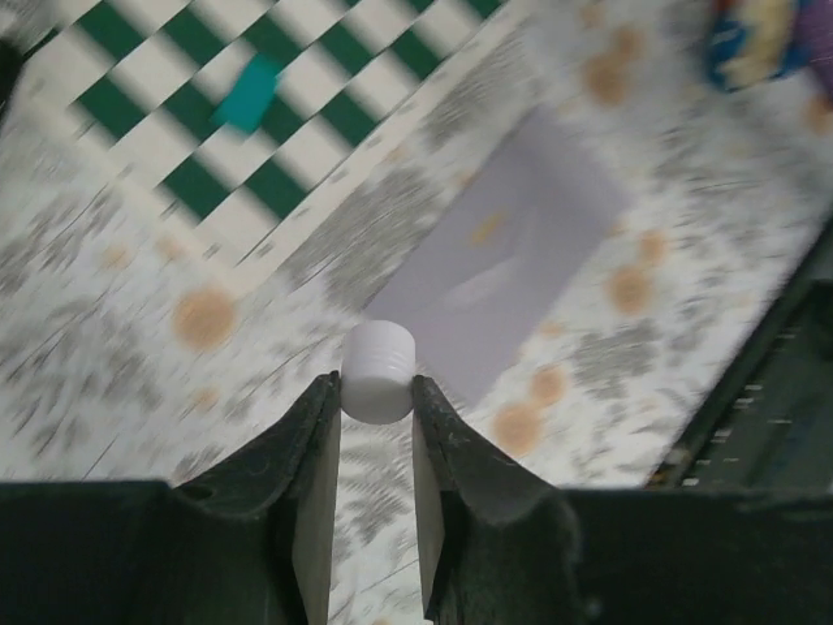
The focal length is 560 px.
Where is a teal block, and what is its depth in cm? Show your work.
Location: (245, 104)
Opposite edges: (233, 126), (269, 61)
Size in pixels = √((269 − 233)² + (126 − 61)²) = 74 px
True size ≈ 5.3 cm
Distance = focal length × true size ÷ size in pixels = 560 × 5.3 ÷ 74 = 40.1 cm
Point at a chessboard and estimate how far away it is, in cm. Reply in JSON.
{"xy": [138, 64], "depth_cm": 37.1}
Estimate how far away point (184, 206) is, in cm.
37.3
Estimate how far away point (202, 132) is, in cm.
37.8
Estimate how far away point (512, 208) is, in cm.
42.8
